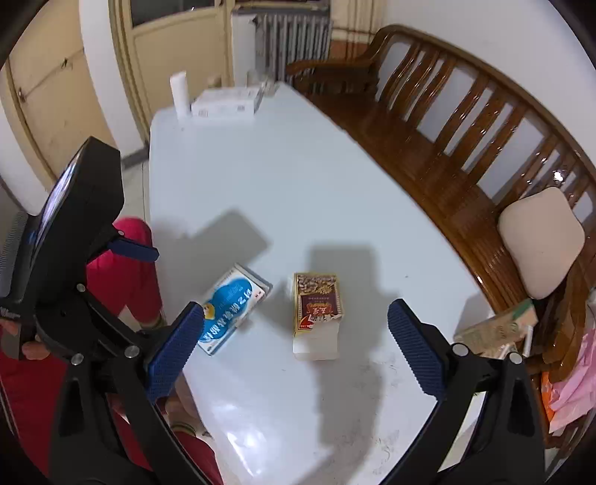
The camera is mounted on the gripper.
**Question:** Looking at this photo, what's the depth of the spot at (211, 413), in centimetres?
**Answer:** 21.4

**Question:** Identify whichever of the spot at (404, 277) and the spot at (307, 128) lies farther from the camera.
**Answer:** spot at (307, 128)

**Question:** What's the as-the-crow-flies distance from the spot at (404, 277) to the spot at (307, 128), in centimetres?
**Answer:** 42.1

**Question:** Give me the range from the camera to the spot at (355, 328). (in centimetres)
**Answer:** 28.8

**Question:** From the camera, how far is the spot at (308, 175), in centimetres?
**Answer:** 44.0

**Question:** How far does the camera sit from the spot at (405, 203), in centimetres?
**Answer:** 41.8

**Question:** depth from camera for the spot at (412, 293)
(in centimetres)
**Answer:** 31.9

